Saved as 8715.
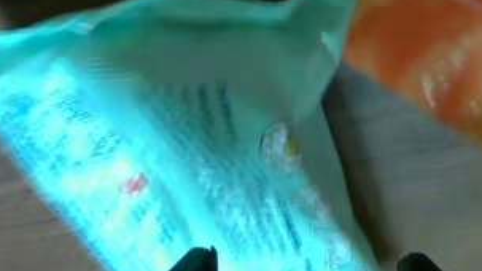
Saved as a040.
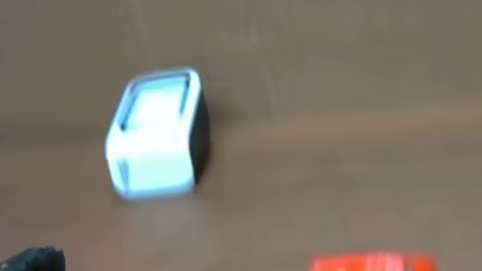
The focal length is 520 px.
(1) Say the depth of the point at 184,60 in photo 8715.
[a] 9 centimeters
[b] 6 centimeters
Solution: [a] 9 centimeters
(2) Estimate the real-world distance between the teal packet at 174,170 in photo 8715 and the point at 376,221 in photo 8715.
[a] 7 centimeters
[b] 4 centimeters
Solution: [a] 7 centimeters
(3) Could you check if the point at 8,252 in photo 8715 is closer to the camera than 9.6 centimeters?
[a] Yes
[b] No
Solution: [b] No
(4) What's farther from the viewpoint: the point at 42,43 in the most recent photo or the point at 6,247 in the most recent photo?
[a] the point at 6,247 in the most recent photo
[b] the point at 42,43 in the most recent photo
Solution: [b] the point at 42,43 in the most recent photo
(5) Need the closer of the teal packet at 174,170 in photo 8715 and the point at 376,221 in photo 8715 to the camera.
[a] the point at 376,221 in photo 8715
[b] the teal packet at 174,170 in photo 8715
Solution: [b] the teal packet at 174,170 in photo 8715
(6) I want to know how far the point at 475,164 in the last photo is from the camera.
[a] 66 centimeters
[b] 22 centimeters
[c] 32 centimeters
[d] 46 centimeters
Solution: [d] 46 centimeters
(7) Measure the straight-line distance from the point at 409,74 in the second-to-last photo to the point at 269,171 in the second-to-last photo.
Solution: 4 centimeters
